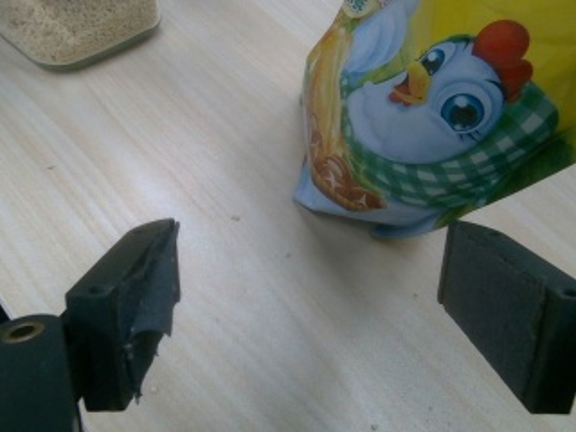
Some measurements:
Tell me how much more distant the surface at (200, 90) is than the cartoon chicken at (450, 108). ~3.7in
Tell me how much more distant the surface at (486, 209) is than the container at (67, 27). ~1.0in
Tell me how much more distant the surface at (276, 344) is than the surface at (468, 312). ~1.9in
Tell me how much more distant the surface at (180, 119) is than the surface at (323, 65). ~1.5in
What's the camera depth reading for the surface at (468, 355)? ~6.0in
how far away is the surface at (468, 312) from the container at (67, 27) ~7.4in
